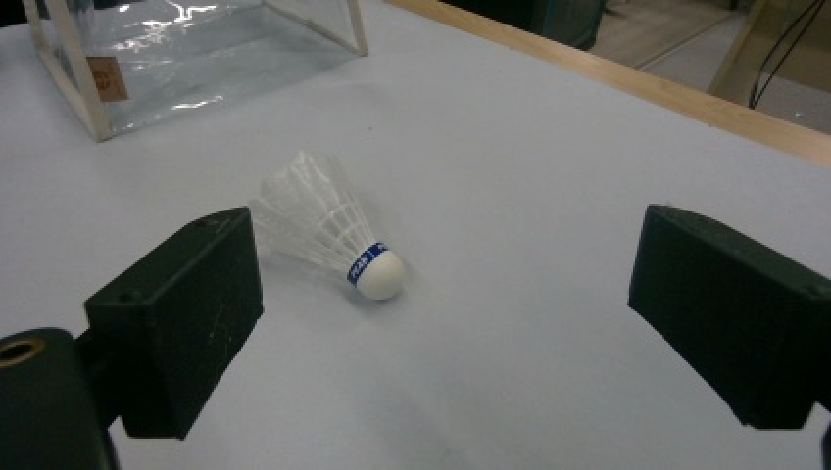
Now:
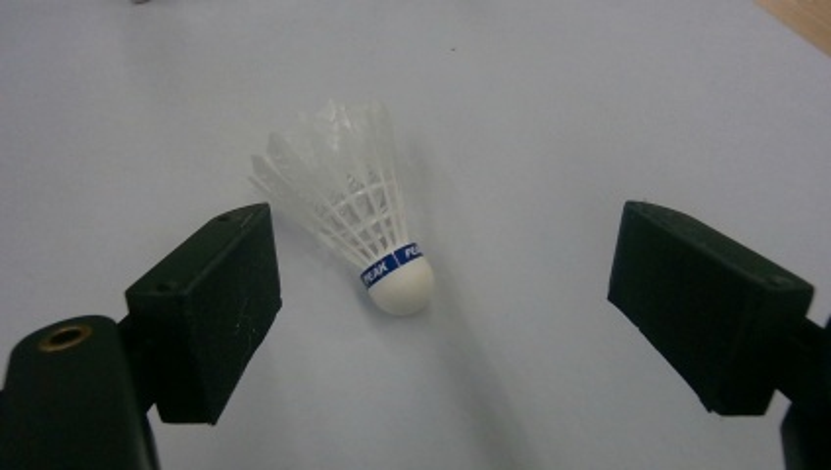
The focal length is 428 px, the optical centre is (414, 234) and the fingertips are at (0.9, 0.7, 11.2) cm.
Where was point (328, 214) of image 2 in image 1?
[315, 232]
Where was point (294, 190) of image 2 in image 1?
[287, 218]
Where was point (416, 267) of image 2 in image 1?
[387, 257]
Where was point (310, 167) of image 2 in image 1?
[295, 198]
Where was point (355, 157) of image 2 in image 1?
[325, 186]
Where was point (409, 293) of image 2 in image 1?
[386, 276]
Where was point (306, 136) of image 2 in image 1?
[286, 177]
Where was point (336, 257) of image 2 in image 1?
[323, 276]
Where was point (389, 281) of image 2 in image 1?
[370, 270]
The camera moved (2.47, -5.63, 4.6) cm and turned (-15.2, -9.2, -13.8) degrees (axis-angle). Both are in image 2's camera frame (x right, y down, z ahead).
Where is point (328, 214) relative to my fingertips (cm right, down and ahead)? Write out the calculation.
Same point in image 1: (315, 232)
Lens distortion: small
With the camera's turn undone = (315, 232) rotated by (15.2, 9.2, 13.8) degrees = (400, 102)
Shift in y = 102 − 214 = -112 px
Pixels from centre = 102 − 234 = -132 px
Depth = (focal length × move down − pixels from centre × move ahead) / shift = (428 × (-5.63) − (-132) × 4.6) / (-112) = (-2409.64 − (-607.2)) / (-112) = -1802.44 / (-112) = 16.1 cm
Right of the camera = (x − centre x) × depth / focal length = (328 − 414) × 16.1 / 428 = -3.2 cm
Down from the camera = (y − centre y) × depth / focal length = (214 − 234) × 16.1 / 428 = -0.8 cm
From the fingertips = (right, down, depth) − fingertips = (-3.2, -0.8, 16.1) − (0.9, 0.7, 11.2) = (-4.1, -1.5, 4.9) cm
If I closed now, would that point be between the fingertips? no
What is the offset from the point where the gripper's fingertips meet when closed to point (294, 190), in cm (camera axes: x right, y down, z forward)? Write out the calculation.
Same point in image 1: (287, 218)
Lens distortion: small
With the camera's turn undone = (287, 218) rotated by (15.2, 9.2, 13.8) degrees = (375, 81)
Shift in y = 81 − 190 = -109 px
Pixels from centre = 81 − 234 = -153 px
Depth = (focal length × move down − pixels from centre × move ahead) / shift = (428 × (-5.63) − (-153) × 4.6) / (-109) = (-2409.64 − (-703.8)) / (-109) = -1705.84 / (-109) = 15.6 cm
Right of the camera = (x − centre x) × depth / focal length = (294 − 414) × 15.6 / 428 = -4.4 cm
Down from the camera = (y − centre y) × depth / focal length = (190 − 234) × 15.6 / 428 = -1.6 cm
From the fingertips = (right, down, depth) − fingertips = (-4.4, -1.6, 15.6) − (0.9, 0.7, 11.2) = (-5.3, -2.3, 4.4) cm
If I closed now, would that point be between the fingertips? no
